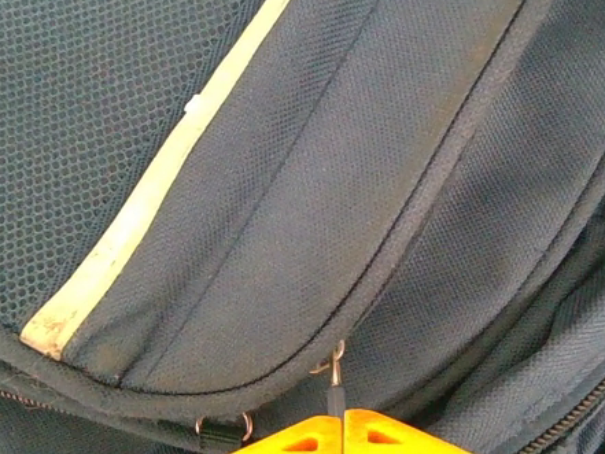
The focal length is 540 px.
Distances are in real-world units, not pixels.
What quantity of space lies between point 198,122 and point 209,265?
0.093ft

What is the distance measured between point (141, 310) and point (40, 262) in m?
0.021

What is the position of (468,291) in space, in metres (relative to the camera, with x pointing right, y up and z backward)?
(0.040, -0.016, -0.128)

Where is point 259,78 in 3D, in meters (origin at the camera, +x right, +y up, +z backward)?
(-0.008, 0.030, -0.109)

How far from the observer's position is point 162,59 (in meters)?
0.113

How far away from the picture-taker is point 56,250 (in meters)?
0.106

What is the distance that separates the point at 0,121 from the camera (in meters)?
0.112

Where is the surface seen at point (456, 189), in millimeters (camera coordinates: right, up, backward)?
(39, 9, -133)

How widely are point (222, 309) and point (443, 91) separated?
0.063 metres

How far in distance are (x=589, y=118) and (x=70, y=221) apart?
122 mm

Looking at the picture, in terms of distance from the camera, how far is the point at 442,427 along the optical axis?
126 mm

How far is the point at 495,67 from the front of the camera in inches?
4.21

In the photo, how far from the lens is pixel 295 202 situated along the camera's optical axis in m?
0.109

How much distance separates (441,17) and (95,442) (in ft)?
0.425

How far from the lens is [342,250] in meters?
0.108

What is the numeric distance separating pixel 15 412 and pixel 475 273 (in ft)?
0.389

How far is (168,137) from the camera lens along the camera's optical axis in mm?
109

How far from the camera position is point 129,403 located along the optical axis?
10.4cm
